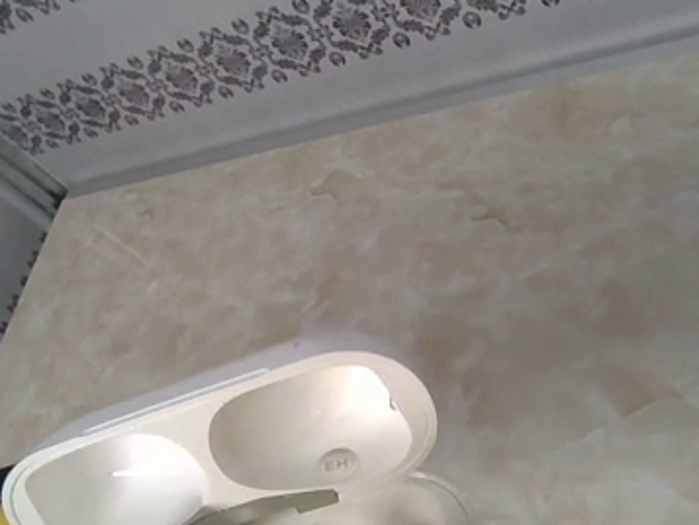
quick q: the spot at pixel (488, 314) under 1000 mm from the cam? yes
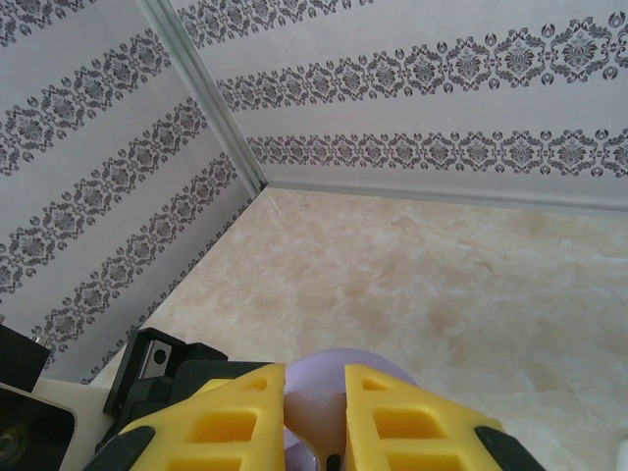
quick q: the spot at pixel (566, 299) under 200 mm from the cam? no
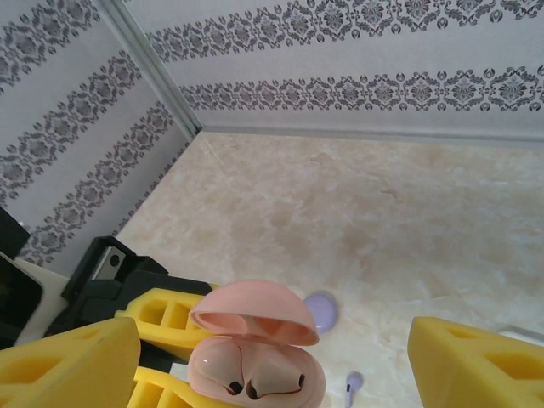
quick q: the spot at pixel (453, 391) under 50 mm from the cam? no
